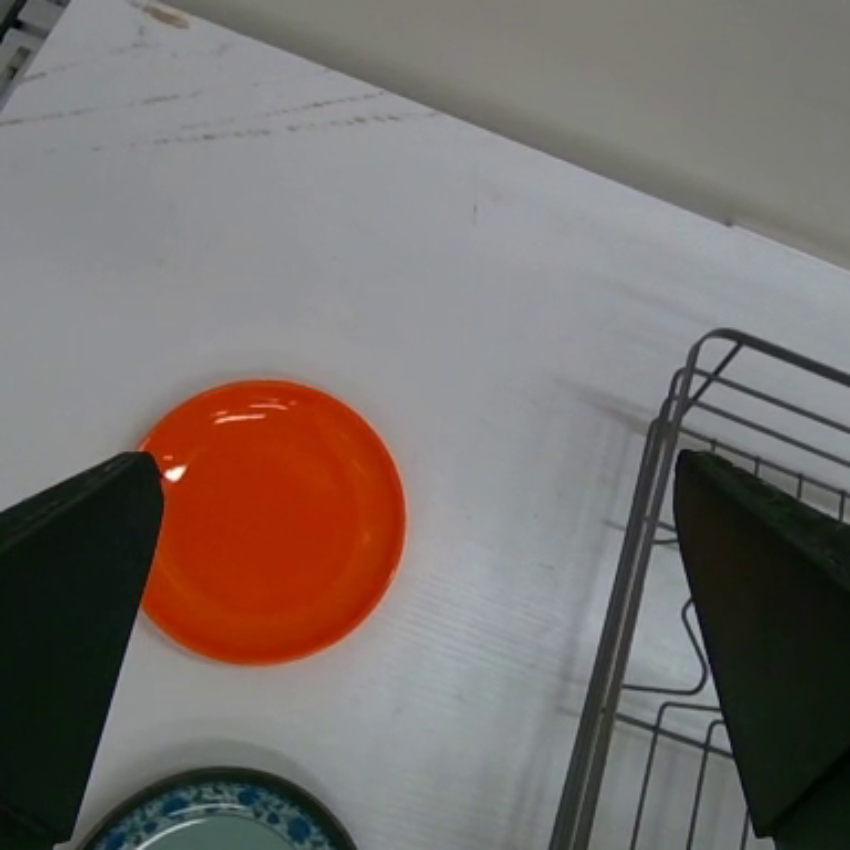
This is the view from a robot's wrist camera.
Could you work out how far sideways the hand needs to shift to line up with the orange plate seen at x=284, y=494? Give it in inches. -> 3.2 in to the left
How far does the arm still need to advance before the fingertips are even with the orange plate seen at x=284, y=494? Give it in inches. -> 6.6 in
